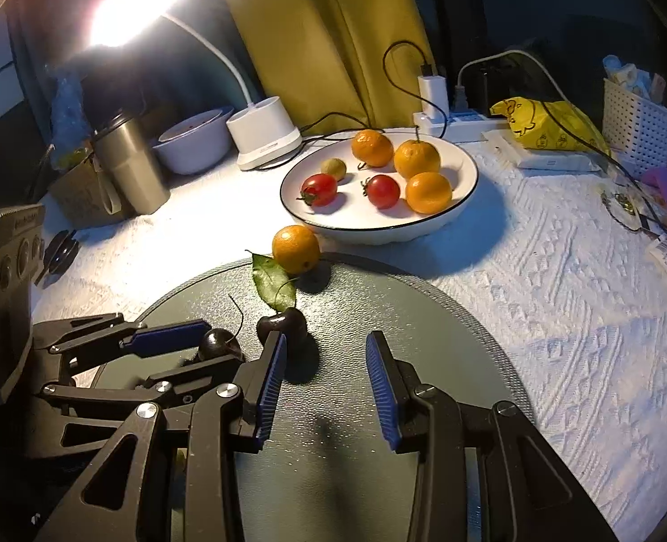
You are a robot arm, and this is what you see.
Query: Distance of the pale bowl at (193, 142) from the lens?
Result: 34.5 cm.
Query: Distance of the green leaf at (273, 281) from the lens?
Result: 19.7 cm.
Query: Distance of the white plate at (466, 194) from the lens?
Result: 18.0 cm.
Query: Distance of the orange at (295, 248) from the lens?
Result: 18.1 cm.
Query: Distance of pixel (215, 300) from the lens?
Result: 20.0 cm.
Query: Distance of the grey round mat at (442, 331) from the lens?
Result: 14.4 cm.
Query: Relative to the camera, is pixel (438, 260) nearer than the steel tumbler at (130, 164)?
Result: Yes.
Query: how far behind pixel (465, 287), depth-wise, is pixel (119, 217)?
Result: 18.5 cm.
